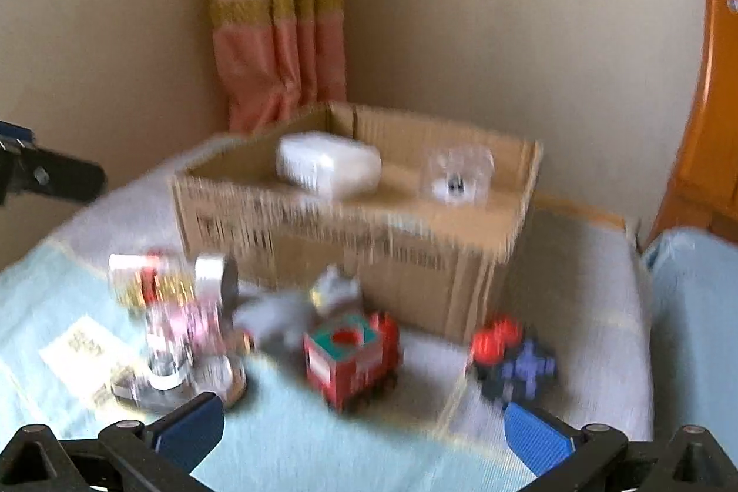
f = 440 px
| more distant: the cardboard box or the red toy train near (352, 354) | The cardboard box. |
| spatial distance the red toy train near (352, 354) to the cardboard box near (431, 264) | 3 inches. |
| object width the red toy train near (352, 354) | 2 inches. |
